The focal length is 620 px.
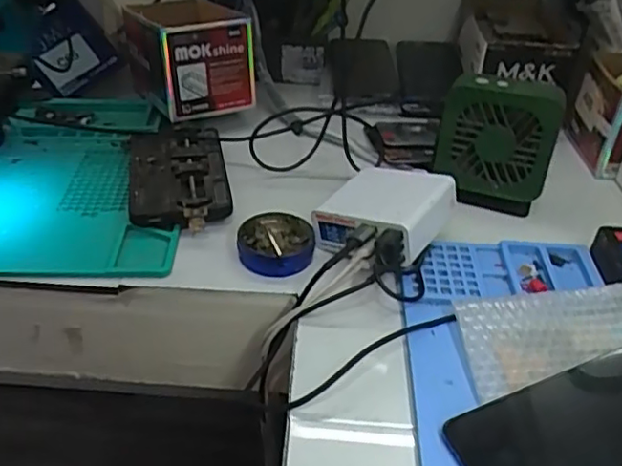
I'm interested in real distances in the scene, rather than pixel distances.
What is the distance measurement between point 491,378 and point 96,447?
1.02m

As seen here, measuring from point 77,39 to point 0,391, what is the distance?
0.91m

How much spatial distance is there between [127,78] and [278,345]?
1.336ft

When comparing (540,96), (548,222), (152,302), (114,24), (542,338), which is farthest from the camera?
(114,24)

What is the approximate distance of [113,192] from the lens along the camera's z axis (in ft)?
1.84

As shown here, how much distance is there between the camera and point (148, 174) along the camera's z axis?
55.5 cm

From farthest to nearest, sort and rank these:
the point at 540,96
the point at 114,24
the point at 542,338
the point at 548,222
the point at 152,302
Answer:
the point at 114,24 > the point at 548,222 > the point at 540,96 > the point at 152,302 > the point at 542,338

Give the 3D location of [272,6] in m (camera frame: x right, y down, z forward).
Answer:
(-0.048, -0.281, 0.764)

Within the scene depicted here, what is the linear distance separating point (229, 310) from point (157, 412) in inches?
35.16

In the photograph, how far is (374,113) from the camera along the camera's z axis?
2.346 ft

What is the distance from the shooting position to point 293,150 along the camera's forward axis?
624 mm

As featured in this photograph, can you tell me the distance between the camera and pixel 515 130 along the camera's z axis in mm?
541

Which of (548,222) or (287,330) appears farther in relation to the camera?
(548,222)

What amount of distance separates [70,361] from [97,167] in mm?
191

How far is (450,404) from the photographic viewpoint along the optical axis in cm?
38.4

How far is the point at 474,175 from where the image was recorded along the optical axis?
1.854 ft

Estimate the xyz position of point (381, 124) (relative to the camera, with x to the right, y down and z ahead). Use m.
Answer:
(0.082, -0.126, 0.721)

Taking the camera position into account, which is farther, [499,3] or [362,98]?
[499,3]

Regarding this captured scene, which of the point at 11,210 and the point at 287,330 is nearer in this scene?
the point at 287,330

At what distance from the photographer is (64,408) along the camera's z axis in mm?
1252

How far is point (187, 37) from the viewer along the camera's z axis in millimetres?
590

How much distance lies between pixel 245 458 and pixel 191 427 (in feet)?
0.44

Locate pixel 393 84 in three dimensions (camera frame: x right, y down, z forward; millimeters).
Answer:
(97, -176, 735)
